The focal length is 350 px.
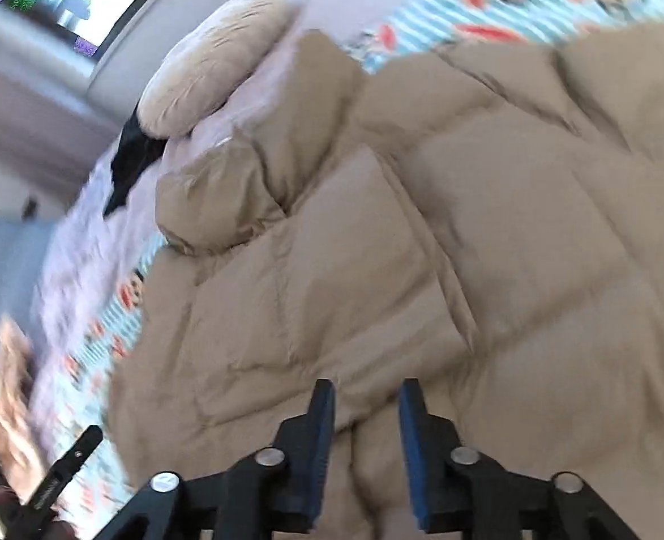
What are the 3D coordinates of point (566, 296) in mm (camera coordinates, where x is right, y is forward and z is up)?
(92, 115, -8)

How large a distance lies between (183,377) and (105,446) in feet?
1.19

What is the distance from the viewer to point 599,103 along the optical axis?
12.2 centimetres

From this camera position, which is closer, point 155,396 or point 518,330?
point 518,330

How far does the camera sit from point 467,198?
6.28 inches

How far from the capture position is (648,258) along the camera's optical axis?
0.09 metres

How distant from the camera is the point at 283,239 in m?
0.23

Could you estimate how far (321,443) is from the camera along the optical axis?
8.4cm

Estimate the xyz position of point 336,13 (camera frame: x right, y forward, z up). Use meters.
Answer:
(-0.004, 0.396, 0.365)

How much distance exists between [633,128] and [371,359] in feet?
0.58

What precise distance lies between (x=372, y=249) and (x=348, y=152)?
85 mm

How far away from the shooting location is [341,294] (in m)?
0.17

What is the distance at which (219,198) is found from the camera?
263mm

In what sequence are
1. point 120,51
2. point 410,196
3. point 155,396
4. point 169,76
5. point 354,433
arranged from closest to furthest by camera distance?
point 354,433, point 410,196, point 155,396, point 169,76, point 120,51

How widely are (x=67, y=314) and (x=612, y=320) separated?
1177mm

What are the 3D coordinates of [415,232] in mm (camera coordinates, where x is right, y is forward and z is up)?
(41, 169, 19)

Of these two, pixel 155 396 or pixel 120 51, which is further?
pixel 120 51

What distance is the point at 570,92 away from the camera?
137 millimetres

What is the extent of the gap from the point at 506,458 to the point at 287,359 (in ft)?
0.41

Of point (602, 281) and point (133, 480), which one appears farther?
point (133, 480)

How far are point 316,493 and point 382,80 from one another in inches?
9.28

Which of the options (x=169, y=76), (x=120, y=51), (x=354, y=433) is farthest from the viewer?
(x=120, y=51)

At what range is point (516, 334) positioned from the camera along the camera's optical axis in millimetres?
124
